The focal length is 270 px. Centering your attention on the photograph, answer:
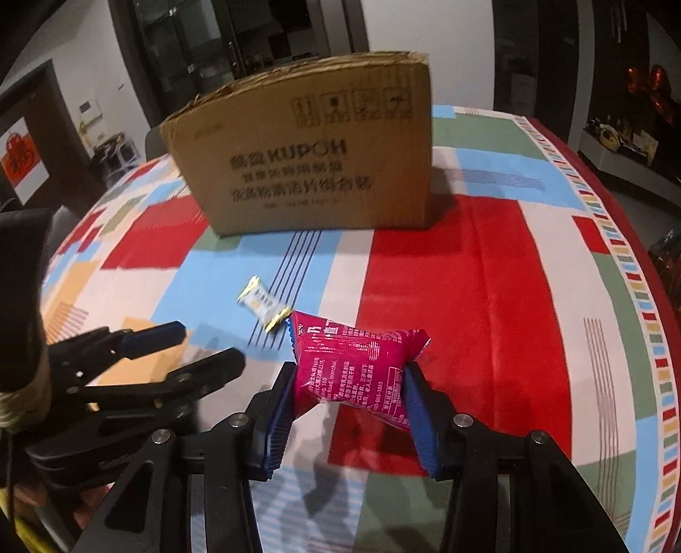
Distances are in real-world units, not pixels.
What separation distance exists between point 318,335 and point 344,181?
0.145 metres

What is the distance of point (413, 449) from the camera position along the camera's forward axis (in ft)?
0.427

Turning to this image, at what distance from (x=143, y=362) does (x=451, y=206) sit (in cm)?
34.8

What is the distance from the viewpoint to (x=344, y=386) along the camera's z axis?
98 mm

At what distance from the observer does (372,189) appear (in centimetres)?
21.8

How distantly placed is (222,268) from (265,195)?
0.282 feet

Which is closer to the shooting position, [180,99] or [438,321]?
[438,321]

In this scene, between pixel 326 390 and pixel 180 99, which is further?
pixel 180 99

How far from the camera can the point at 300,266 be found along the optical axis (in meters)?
0.242

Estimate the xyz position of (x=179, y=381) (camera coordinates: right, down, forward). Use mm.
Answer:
(-76, 48, 105)

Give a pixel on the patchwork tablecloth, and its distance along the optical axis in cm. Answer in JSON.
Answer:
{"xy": [501, 273], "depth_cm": 19.7}

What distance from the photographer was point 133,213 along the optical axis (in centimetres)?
45.9

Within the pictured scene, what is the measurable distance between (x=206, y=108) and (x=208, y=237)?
171mm

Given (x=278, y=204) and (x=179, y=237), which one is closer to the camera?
(x=278, y=204)

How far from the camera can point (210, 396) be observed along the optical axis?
0.570ft

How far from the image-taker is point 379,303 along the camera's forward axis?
0.202 m

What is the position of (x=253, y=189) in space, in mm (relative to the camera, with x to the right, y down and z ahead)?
(-81, -81, 235)

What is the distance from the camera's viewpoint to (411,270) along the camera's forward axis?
21.6cm

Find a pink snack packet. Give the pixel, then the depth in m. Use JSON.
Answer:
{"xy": [357, 364], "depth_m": 0.102}
